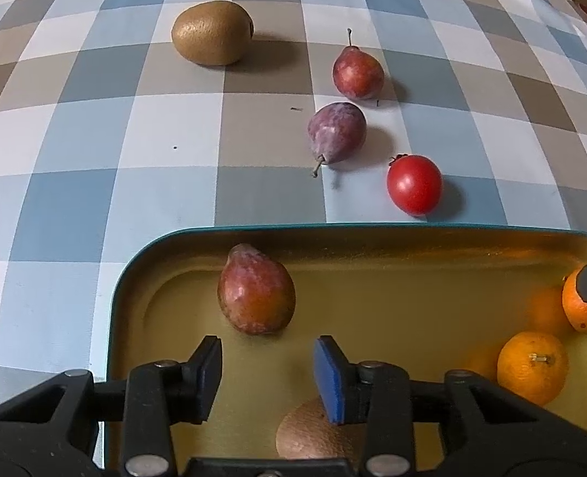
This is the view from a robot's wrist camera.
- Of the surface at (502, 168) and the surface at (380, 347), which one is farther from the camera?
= surface at (502, 168)
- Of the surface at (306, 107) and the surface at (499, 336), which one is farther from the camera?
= surface at (306, 107)
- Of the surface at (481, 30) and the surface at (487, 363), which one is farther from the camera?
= surface at (481, 30)
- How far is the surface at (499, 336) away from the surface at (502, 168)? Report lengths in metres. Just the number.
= 0.128
